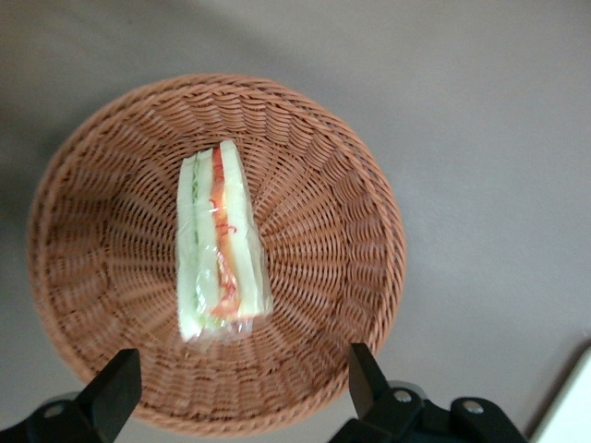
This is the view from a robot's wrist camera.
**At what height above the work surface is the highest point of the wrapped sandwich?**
12.2 centimeters

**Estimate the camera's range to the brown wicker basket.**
30.9 centimeters

